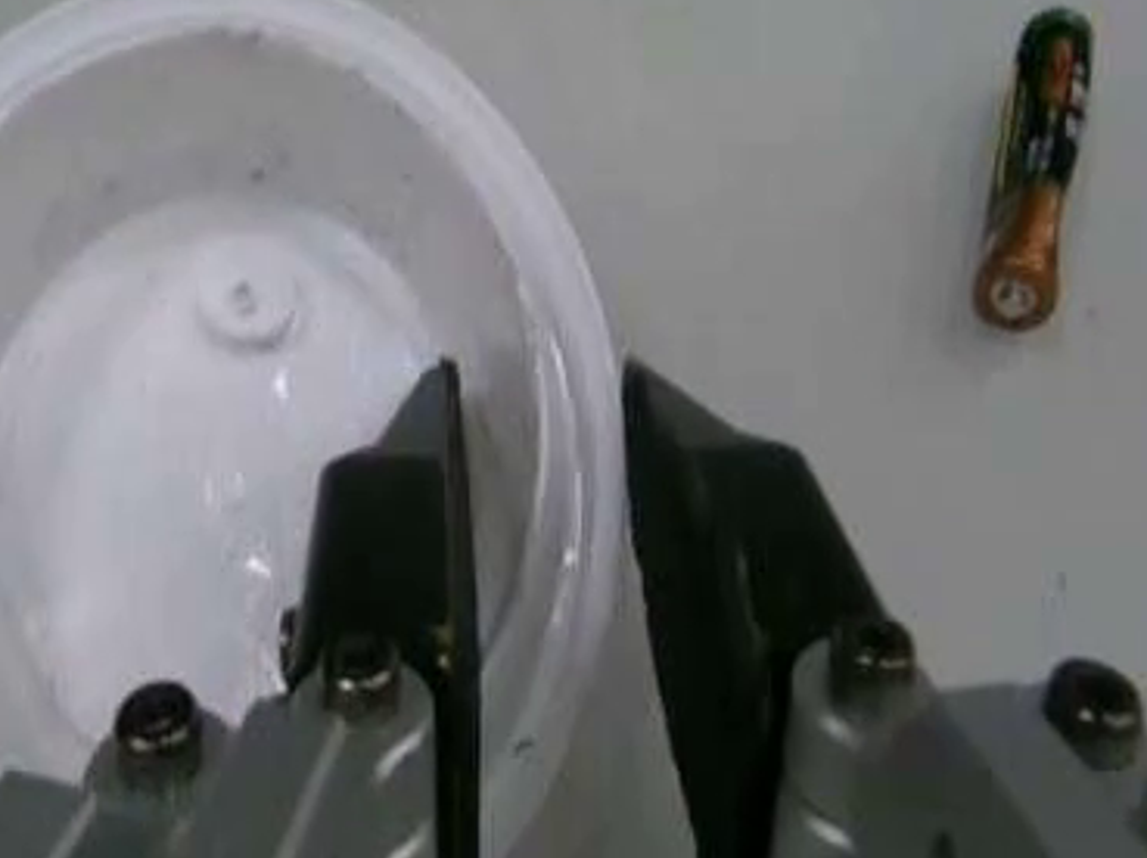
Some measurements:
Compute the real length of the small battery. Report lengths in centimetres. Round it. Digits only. 4
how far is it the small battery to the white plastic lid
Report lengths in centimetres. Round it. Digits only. 14
